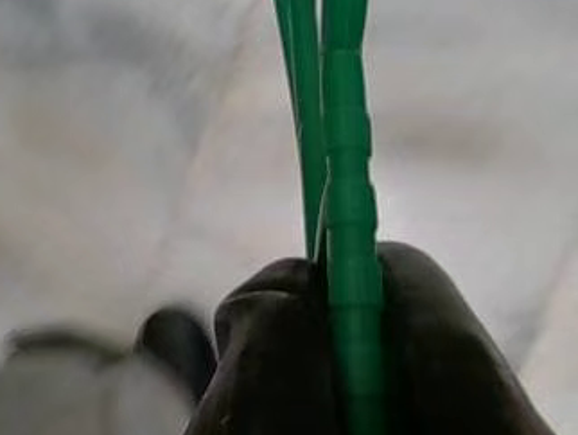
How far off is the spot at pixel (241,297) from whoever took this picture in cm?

About 8.2 cm

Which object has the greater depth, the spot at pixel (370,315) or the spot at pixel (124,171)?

The spot at pixel (124,171)

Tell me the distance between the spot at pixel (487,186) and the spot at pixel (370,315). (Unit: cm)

About 58.3 cm

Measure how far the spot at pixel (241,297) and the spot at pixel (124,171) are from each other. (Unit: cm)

About 56.0 cm

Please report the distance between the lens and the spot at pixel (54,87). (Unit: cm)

About 62.9 cm

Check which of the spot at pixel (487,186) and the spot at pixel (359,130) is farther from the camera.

The spot at pixel (487,186)

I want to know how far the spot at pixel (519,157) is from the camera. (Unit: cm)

About 63.6 cm

